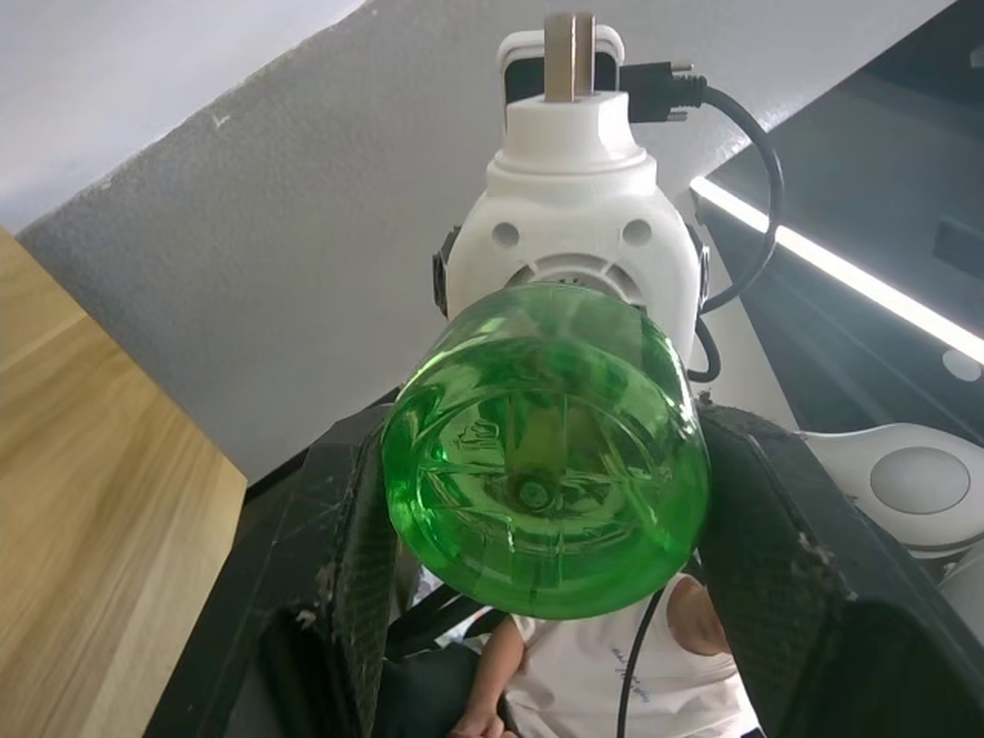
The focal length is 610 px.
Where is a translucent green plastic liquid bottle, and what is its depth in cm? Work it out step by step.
Location: (545, 457)
Endpoints: (386, 485), (696, 423)
Span in the image = sqrt((696 - 386)^2 + (485 - 423)^2) = 316 px
Physical span ≈ 4.2 cm
Distance from the camera = focal length * physical span / span in the image = 610 * 4.2 / 316 = 8.1 cm
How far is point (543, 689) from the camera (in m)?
1.080
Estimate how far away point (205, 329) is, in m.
0.671
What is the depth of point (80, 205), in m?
0.565
